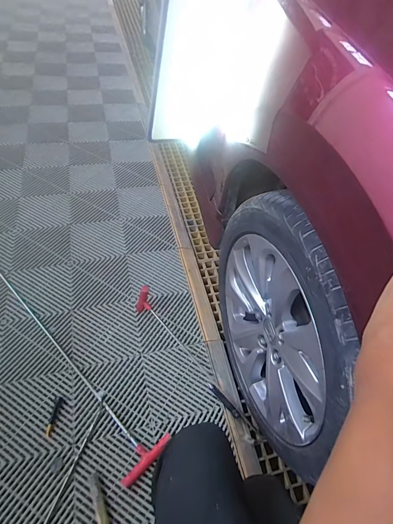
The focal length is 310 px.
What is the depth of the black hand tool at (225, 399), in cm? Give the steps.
Opposite edges: (207, 383), (240, 417)
Physical size across the view: about 13.6 cm
Size in pixels = sqrt((240 - 207)^2 + (417 - 383)^2) = 47 px
Depth = focal length * physical size / size in pixels = 310 * 13.6 / 47 = 89.7 cm
